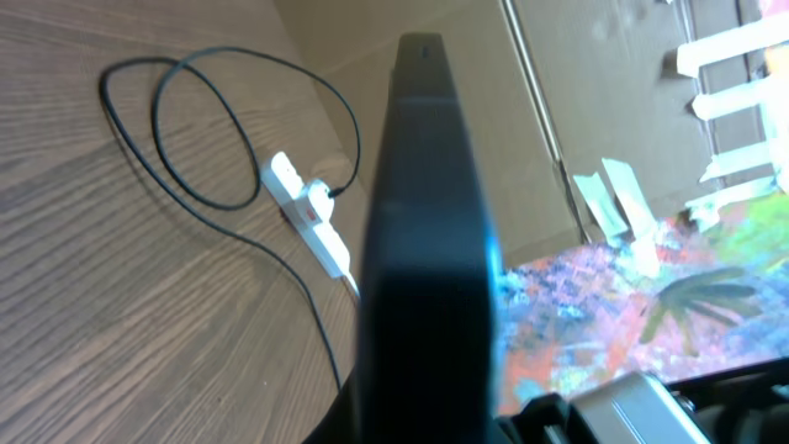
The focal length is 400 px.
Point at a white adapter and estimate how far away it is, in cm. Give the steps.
Location: (305, 201)
Opposite edges: (298, 232), (332, 208)
Apparent size = sqrt((332 - 298)^2 + (232 - 208)^2) = 42 px
Physical size: about 6.1 cm
Depth = focal length * physical size / apparent size = 400 * 6.1 / 42 = 58.1 cm
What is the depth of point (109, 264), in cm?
28.8
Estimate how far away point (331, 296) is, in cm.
59.3
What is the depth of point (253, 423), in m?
0.36
